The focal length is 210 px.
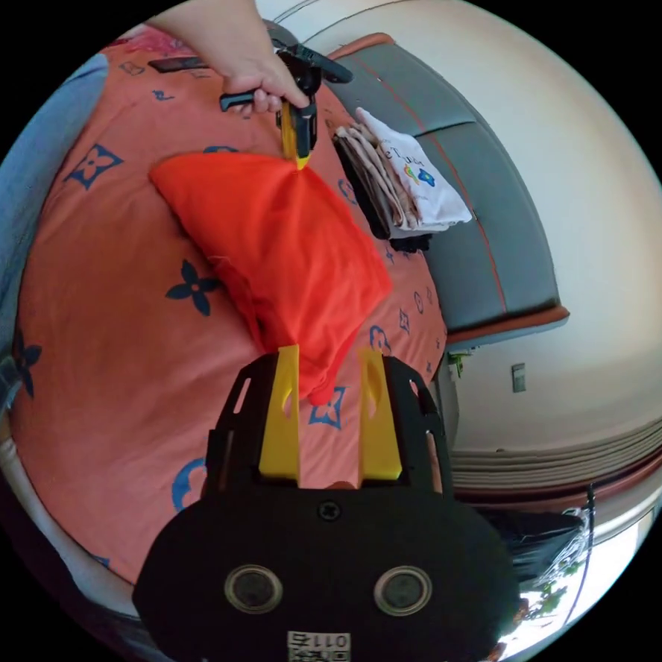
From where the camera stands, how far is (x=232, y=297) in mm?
178

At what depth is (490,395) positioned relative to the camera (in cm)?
107.8

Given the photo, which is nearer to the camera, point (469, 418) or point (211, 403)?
point (211, 403)

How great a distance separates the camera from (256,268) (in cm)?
17.0

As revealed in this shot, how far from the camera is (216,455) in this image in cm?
5.7

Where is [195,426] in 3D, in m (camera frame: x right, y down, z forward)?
(-0.106, 0.073, 0.132)

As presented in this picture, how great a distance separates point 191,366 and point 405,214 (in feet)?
1.762

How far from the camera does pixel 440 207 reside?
1.553 ft

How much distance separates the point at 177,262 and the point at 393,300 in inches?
17.68

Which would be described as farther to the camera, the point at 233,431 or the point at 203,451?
the point at 203,451

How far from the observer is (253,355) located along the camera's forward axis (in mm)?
188

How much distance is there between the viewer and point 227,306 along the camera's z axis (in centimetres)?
17.8

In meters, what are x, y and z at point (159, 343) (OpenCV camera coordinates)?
(-0.129, 0.007, 0.126)

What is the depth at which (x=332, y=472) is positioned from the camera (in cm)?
22.4

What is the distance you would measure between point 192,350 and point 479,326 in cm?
109.8

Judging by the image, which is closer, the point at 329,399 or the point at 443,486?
the point at 443,486

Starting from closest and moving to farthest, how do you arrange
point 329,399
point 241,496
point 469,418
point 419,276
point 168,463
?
point 241,496 → point 168,463 → point 329,399 → point 419,276 → point 469,418

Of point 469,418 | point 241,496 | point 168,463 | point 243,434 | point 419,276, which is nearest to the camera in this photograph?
point 241,496

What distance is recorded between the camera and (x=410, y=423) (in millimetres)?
72

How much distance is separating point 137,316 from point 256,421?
0.134 meters

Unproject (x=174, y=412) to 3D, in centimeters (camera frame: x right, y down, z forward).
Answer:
(-11.7, 6.0, 12.3)

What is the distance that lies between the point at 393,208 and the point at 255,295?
47.8cm

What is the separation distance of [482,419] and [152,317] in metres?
1.667
